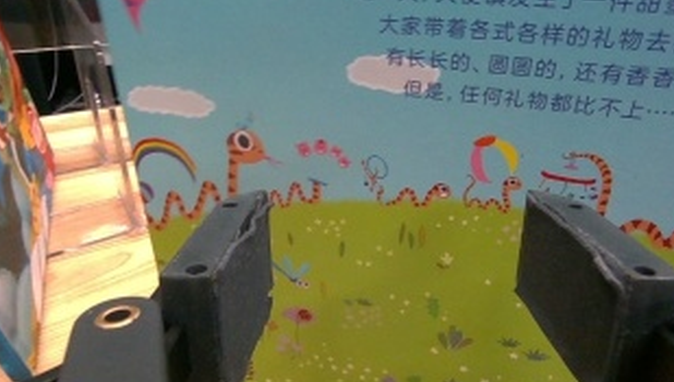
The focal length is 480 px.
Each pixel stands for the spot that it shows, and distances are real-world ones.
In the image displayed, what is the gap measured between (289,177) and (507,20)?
0.259 feet

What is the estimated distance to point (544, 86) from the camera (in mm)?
122

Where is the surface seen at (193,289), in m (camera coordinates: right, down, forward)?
(-0.021, 0.015, 0.071)

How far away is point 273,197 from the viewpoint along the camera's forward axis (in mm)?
160

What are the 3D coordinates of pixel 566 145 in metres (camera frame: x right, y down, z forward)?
(0.062, -0.012, 0.126)

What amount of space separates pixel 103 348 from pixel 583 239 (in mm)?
73

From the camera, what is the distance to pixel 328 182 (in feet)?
0.498

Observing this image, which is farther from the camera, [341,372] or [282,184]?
[341,372]

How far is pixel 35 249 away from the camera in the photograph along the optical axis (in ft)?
0.890

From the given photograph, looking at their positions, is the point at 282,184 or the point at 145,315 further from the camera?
the point at 282,184

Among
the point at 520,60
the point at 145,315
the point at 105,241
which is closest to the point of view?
the point at 145,315

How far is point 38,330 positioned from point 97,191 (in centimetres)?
13.6

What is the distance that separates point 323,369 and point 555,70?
0.460 ft

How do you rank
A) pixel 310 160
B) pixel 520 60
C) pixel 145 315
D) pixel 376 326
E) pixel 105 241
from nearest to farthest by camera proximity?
pixel 145 315 → pixel 520 60 → pixel 310 160 → pixel 376 326 → pixel 105 241

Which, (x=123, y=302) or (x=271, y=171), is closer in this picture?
(x=123, y=302)

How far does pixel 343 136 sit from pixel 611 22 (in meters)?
0.075

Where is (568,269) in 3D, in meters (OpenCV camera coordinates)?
(0.039, 0.013, 0.079)

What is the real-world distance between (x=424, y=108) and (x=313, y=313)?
9.0cm

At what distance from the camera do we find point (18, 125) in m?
0.302

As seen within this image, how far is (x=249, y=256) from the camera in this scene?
88mm

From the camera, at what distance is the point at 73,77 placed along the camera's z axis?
5.849 ft

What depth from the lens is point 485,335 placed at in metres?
0.161

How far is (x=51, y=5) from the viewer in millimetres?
347
